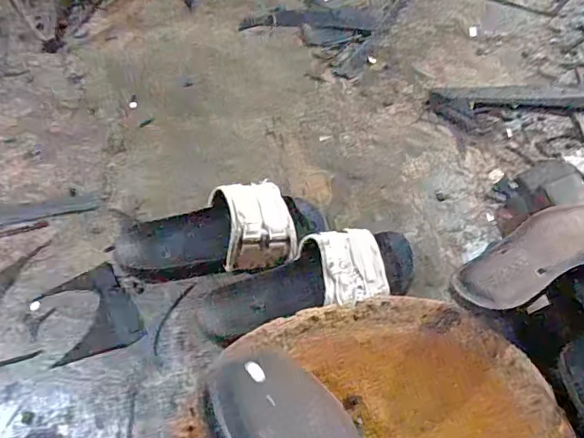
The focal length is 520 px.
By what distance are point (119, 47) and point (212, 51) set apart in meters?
0.17

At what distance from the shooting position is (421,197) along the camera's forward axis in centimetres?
70.0

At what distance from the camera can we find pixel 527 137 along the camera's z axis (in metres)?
0.75

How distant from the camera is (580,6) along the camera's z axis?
895 millimetres

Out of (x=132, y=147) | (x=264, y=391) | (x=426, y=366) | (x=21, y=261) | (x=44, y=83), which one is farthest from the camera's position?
(x=44, y=83)

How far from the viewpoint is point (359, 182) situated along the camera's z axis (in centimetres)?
72.1

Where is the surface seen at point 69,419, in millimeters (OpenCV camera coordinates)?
(-234, 212, 563)

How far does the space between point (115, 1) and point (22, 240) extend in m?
0.53

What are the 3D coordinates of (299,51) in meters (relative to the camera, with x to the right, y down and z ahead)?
(0.013, -0.288, 0.888)

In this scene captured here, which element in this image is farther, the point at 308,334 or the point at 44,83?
the point at 44,83

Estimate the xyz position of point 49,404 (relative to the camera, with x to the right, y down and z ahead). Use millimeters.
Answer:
(-260, 199, 576)

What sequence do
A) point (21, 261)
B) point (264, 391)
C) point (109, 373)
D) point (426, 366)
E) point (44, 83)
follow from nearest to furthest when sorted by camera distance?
point (264, 391), point (426, 366), point (109, 373), point (21, 261), point (44, 83)

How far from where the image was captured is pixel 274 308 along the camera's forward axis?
23.90 inches

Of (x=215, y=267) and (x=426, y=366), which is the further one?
(x=215, y=267)

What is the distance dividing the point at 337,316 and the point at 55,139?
56.8 cm

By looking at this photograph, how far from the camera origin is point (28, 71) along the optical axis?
0.92 meters

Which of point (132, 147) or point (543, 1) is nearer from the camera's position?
point (132, 147)

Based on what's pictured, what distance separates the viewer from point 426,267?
631 millimetres

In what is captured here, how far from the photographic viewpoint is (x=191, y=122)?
2.593 ft

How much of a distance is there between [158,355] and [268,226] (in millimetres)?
192

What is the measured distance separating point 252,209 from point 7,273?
0.33m

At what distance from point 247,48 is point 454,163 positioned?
1.349 feet

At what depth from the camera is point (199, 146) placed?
756 millimetres
